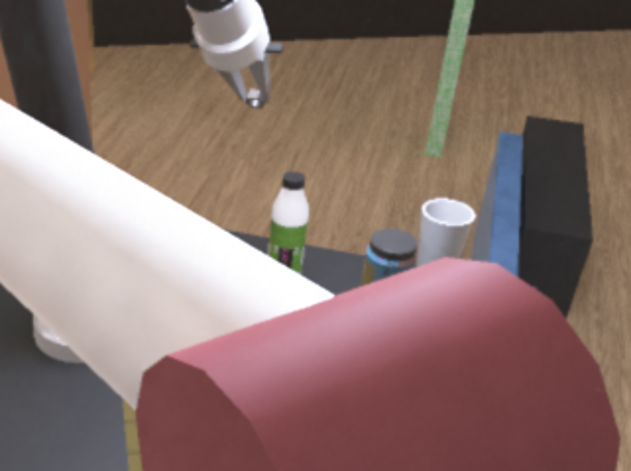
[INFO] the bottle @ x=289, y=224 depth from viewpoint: 1.3 metres
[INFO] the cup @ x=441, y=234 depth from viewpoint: 1.3 metres
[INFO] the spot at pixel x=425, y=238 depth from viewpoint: 1.3 metres
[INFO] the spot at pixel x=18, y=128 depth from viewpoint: 0.4 metres
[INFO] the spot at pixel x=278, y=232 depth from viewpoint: 1.3 metres
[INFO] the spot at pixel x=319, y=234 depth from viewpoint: 3.0 metres
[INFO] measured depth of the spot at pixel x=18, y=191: 0.3 metres
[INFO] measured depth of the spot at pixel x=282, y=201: 1.3 metres
